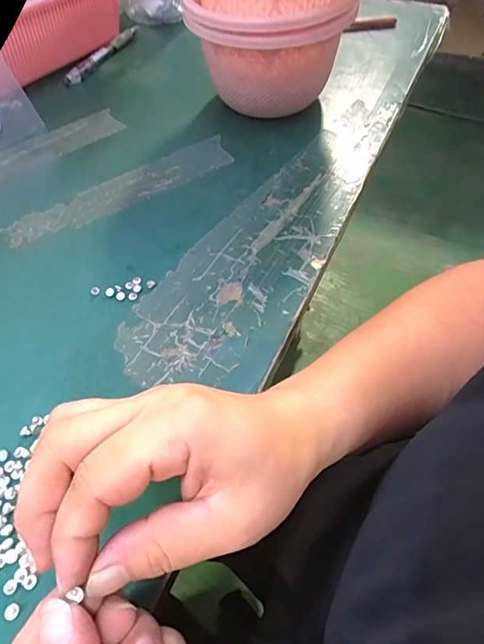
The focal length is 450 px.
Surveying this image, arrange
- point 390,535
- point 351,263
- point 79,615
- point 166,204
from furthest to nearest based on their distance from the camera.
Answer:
point 351,263
point 166,204
point 390,535
point 79,615

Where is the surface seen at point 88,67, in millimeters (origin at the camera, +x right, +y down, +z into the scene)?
(-168, -280, 482)

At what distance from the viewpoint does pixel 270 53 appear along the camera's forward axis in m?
0.347

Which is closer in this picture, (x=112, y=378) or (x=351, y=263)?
(x=112, y=378)

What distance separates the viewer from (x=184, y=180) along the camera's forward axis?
1.244ft

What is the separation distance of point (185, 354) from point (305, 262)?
111mm

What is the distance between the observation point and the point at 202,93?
1.414ft

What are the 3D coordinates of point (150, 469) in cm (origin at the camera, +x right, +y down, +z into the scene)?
(-3.2, 5.1, 15.9)

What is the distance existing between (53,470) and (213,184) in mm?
275

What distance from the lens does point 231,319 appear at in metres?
0.298

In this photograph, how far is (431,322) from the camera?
0.904ft

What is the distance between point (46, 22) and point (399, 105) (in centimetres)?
35.6

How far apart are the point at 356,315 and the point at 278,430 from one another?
987mm

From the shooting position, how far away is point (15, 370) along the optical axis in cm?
28.6

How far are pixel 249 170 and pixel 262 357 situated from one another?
0.181 m

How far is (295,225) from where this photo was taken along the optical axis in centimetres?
34.4

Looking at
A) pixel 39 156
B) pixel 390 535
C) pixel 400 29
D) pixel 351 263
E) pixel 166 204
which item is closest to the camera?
pixel 390 535

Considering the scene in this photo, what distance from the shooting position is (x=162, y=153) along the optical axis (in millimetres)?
402

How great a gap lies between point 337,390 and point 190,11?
323mm

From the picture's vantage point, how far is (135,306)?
0.308 metres

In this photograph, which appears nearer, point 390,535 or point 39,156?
point 390,535

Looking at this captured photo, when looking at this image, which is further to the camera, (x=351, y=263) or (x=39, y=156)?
(x=351, y=263)

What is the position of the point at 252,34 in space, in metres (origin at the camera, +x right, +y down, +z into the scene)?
(0.008, -0.220, 0.335)
